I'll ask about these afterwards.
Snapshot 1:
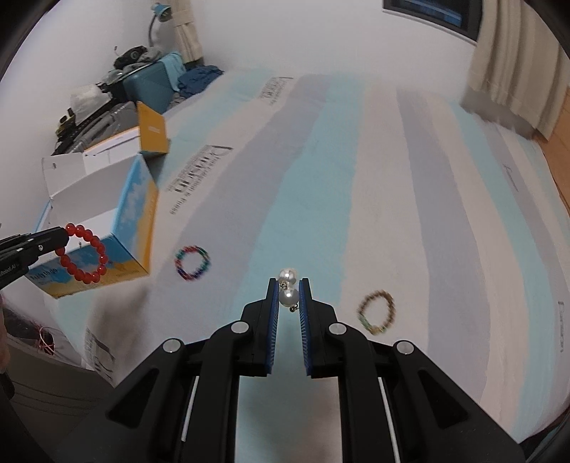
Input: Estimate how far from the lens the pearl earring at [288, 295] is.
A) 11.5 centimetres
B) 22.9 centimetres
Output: A
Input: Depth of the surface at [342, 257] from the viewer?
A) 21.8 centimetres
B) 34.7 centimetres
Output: B
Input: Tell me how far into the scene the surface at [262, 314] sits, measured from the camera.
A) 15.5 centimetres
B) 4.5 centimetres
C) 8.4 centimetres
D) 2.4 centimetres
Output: C
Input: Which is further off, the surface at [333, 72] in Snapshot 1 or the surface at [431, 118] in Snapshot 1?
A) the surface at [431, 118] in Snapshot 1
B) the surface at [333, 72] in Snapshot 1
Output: B
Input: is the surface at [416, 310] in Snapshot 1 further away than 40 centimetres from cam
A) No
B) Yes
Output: A
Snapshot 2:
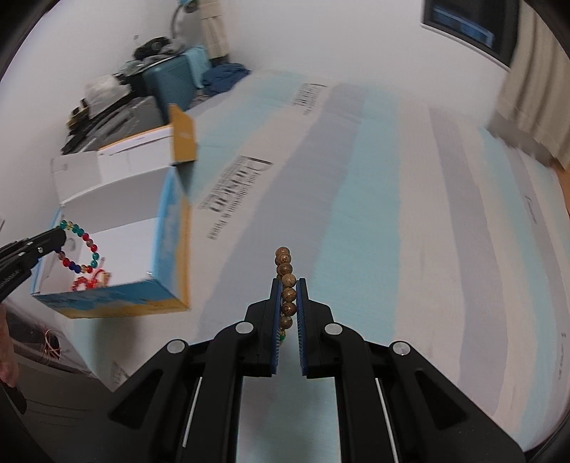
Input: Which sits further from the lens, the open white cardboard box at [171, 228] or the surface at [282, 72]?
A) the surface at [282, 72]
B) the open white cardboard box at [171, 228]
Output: A
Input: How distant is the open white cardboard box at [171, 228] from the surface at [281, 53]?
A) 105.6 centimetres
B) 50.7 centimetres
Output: A
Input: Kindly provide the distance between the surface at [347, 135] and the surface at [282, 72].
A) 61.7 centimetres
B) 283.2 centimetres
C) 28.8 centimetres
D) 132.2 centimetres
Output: A
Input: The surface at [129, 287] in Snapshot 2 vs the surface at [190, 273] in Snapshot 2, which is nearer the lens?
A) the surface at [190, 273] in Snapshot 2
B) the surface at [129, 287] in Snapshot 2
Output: B
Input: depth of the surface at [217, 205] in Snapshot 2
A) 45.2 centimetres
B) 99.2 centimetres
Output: A
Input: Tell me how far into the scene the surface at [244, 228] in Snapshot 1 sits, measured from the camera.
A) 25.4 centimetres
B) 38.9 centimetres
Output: B
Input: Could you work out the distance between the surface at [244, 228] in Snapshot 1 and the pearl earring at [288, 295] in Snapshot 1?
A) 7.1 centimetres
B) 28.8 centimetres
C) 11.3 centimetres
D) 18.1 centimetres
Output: B
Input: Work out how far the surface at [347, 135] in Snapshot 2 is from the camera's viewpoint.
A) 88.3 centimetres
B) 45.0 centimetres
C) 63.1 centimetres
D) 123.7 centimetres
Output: C
